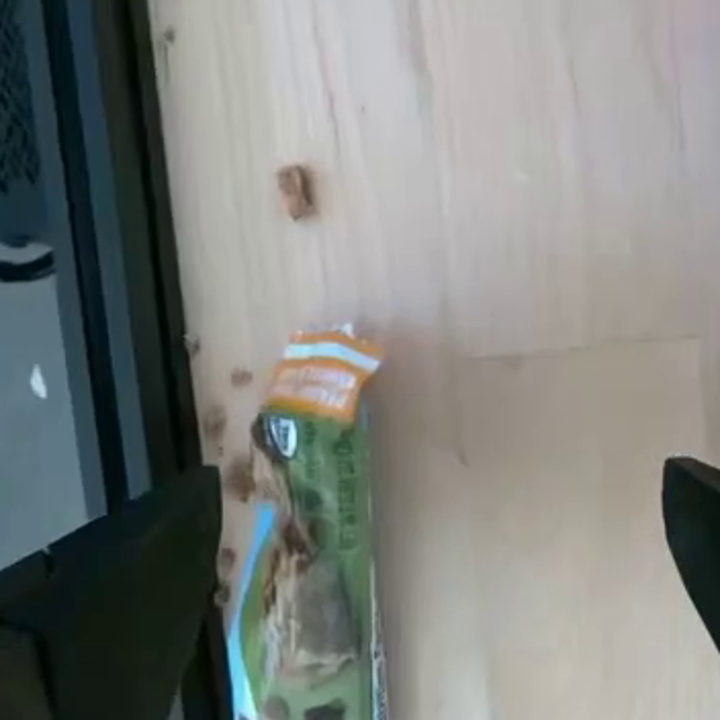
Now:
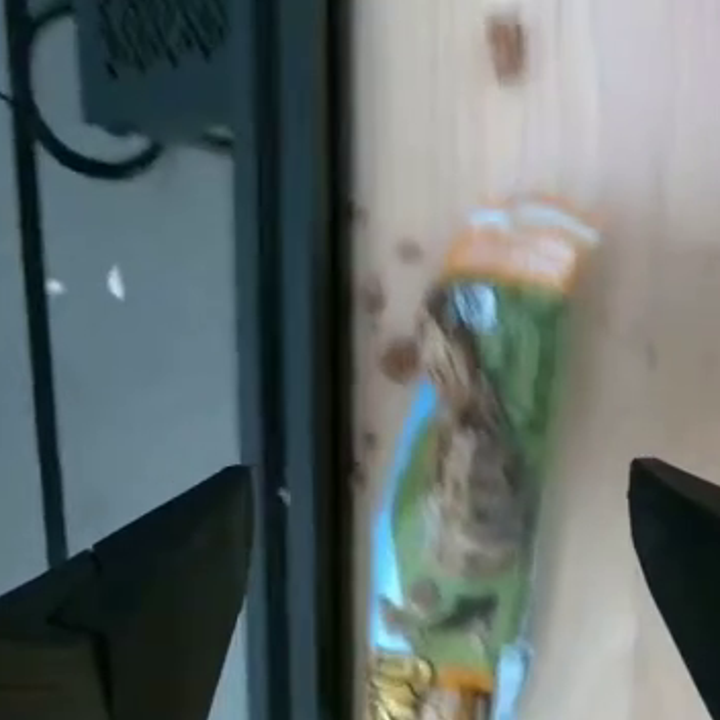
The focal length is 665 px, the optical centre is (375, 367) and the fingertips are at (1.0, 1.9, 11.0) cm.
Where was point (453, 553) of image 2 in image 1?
[294, 666]
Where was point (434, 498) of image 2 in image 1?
[271, 618]
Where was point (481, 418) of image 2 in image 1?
[300, 538]
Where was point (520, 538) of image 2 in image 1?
[354, 649]
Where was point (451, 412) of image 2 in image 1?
[278, 531]
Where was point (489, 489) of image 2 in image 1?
[316, 604]
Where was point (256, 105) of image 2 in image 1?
[72, 235]
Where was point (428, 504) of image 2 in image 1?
[267, 625]
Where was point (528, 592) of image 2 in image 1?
[373, 694]
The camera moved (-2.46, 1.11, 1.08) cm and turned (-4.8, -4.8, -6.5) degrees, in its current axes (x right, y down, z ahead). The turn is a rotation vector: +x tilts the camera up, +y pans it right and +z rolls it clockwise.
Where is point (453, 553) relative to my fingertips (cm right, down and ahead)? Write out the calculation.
In image 1: (294, 666)
Lens distortion: small
With the camera's turn undone = (294, 666) rotated by (4.8, 4.8, 6.5) degrees = (323, 592)
Disparity in x = 323 - 453 = -130 px
Pixels from centre = 323 - 375 = -52 px
Depth = (focal length * move right - pixels from centre * move ahead) / disparity = (665 * (-2.46) - (-52) * 1.08) / (-130) = (-1635.9 - (-56.16)) / (-130) = -1579.74 / (-130) = 12.2 cm
Right of the camera = (x - centre x) * depth / focal length = (453 - 375) * 12.2 / 665 = 1.4 cm
Down from the camera = (y - centre y) * depth / focal length = (553 - 367) * 12.2 / 665 = 3.4 cm
From the fingertips = (right, down, depth) - fingertips = (1.4, 3.4, 12.2) - (1.0, 1.9, 11.0) = (0.4, 1.5, 1.2) cm
Between the fingers? no
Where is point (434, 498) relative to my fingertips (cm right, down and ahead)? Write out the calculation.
In image 1: (271, 618)
Lens distortion: small
With the camera's turn undone = (271, 618) rotated by (4.8, 4.8, 6.5) degrees = (306, 544)
Disparity in x = 306 - 434 = -128 px
Pixels from centre = 306 - 375 = -69 px
Depth = (focal length * move right - pixels from centre * move ahead) / disparity = (665 * (-2.46) - (-69) * 1.08) / (-128) = (-1635.9 - (-74.52)) / (-128) = -1561.38 / (-128) = 12.2 cm
Right of the camera = (x - centre x) * depth / focal length = (434 - 375) * 12.2 / 665 = 1.1 cm
Down from the camera = (y - centre y) * depth / focal length = (498 - 367) * 12.2 / 665 = 2.4 cm
From the fingertips = (right, down, depth) - fingertips = (1.1, 2.4, 12.2) - (1.0, 1.9, 11.0) = (0.1, 0.5, 1.2) cm
Between the fingers? maybe
